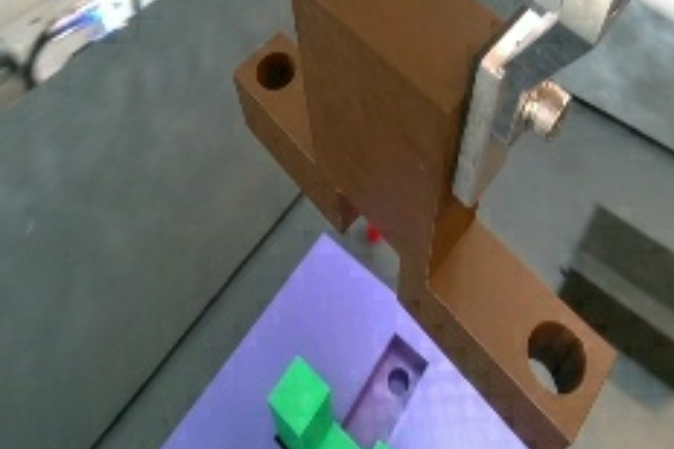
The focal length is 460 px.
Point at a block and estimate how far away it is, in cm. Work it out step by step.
Pixel: (299, 403)
Edge pixels: (274, 385), (326, 437)
Size in pixels = sqrt((326 - 274)^2 + (437 - 385)^2) = 74 px
Actual size: about 5.1 cm
Depth = focal length * actual size / size in pixels = 460 * 5.1 / 74 = 31.7 cm
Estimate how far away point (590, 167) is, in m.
0.545
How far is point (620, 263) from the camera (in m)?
0.462
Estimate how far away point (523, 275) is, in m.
0.185
